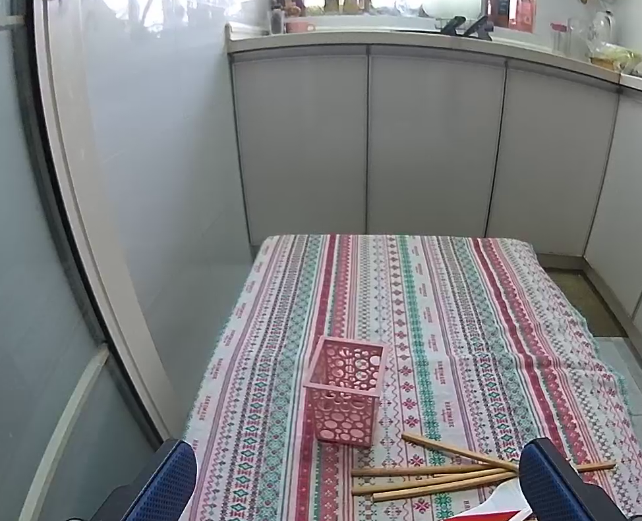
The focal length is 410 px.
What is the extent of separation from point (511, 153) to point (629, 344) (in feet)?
2.365

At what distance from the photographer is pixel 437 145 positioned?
1.181 m

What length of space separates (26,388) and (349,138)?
3.589ft

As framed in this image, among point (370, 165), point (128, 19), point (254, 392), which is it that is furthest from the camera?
point (370, 165)

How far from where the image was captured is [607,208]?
111.6cm

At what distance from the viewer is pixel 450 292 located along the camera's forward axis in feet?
2.303

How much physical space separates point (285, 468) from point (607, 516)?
16.10 inches

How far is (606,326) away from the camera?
3.492 ft

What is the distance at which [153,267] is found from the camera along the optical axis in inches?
29.87

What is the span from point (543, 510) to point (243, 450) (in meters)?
0.415

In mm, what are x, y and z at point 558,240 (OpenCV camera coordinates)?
(843, -102, 1276)

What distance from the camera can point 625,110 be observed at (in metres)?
0.956

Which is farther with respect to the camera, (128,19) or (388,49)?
(388,49)

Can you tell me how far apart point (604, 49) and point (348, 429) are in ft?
5.251

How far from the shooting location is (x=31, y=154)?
0.301 metres

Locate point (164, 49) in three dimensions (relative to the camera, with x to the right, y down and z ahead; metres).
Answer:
(-0.332, -0.453, 0.726)

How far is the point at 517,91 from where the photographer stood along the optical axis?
1056mm

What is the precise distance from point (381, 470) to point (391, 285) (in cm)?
38.6

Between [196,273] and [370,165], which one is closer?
[196,273]

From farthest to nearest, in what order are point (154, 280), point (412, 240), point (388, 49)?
point (388, 49)
point (412, 240)
point (154, 280)

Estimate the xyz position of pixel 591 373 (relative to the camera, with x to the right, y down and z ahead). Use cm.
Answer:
(40.3, 15.5, 48.8)

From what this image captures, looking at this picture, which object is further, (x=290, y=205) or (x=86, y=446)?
(x=290, y=205)

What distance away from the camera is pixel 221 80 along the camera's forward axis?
106.3 centimetres
